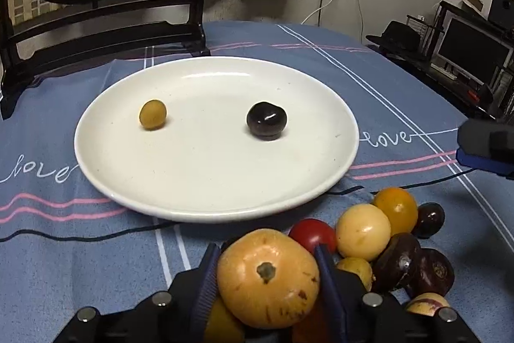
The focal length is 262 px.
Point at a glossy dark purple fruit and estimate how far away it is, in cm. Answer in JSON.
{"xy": [266, 120], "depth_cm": 22.3}
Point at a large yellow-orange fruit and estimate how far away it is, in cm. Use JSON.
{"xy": [268, 278], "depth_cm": 9.5}
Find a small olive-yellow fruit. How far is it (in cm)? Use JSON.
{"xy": [153, 115], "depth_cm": 22.0}
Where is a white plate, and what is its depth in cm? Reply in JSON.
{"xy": [219, 189], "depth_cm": 19.0}
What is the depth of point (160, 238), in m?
0.160
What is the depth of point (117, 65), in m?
0.342
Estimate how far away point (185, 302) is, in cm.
7.5
